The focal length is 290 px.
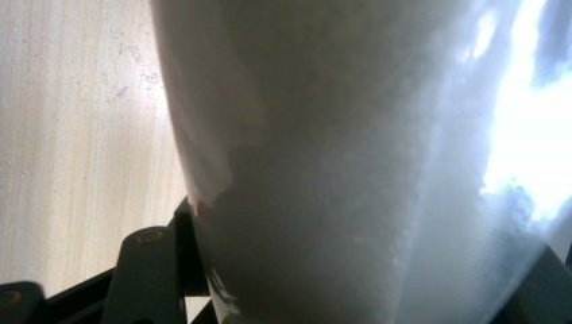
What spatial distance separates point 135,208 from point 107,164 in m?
0.05

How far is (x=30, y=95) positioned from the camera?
130mm

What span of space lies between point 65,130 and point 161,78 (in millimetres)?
83

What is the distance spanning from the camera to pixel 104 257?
7.83 inches

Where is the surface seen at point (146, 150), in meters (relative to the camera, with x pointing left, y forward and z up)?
(0.104, 0.219, 0.009)

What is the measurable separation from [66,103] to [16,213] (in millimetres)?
57

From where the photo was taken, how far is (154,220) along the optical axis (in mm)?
249

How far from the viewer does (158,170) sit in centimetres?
24.0

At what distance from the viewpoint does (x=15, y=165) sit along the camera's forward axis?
5.15 inches

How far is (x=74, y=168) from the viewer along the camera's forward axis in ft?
0.53

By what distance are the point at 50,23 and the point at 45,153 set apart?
60 mm

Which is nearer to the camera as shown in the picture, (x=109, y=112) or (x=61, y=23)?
(x=61, y=23)

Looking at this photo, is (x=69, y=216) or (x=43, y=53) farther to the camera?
(x=69, y=216)

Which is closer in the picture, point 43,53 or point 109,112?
point 43,53

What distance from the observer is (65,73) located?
0.471ft

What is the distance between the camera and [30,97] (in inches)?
5.13

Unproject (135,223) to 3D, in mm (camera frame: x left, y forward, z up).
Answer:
(115, 225, -47)
